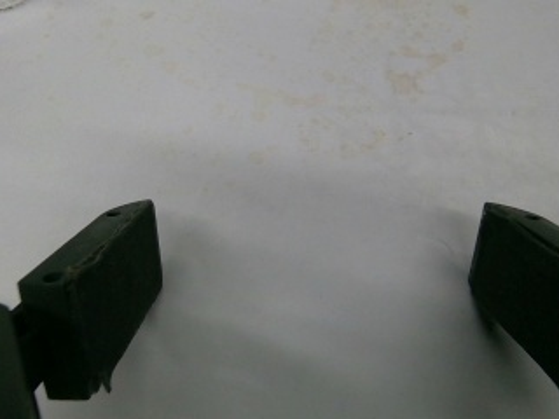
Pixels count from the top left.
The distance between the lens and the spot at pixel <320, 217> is 11.1 centimeters.
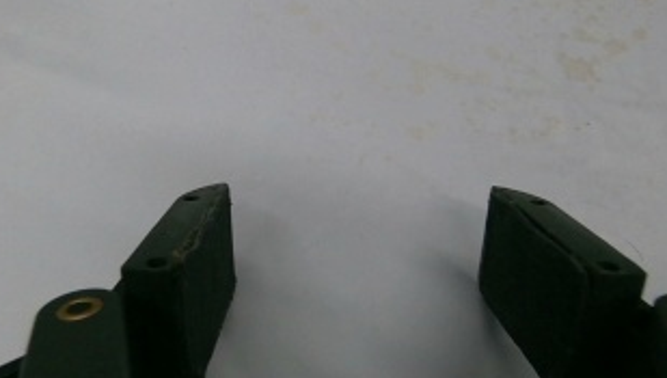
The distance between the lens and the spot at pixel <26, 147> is 12.4 centimeters.
